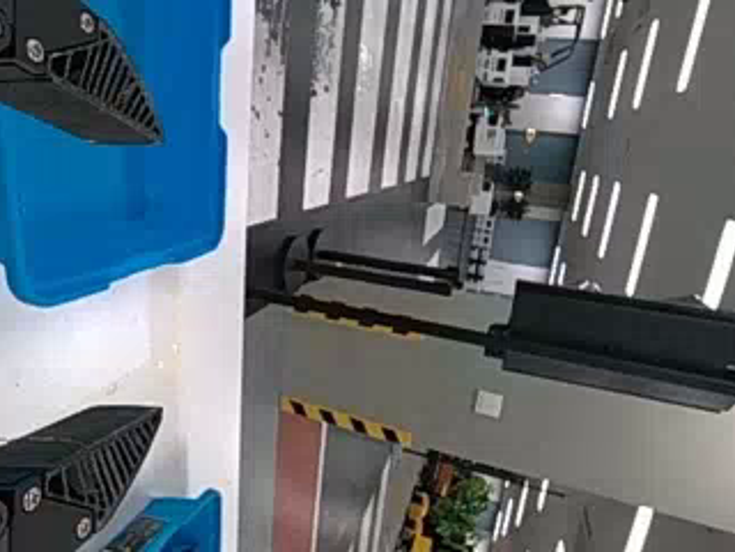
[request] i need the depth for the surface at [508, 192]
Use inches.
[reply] Somewhere near 477.7 inches.
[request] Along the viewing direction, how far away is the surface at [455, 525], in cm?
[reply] 1029.7 centimeters from the camera.
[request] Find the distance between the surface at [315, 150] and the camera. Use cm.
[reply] Roughly 283.2 centimeters.
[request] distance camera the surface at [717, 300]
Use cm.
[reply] The surface at [717, 300] sits about 381.9 centimeters away.
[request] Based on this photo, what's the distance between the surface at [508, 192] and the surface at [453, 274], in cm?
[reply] roughly 1002.8 centimeters
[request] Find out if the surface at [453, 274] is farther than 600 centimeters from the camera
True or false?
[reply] False
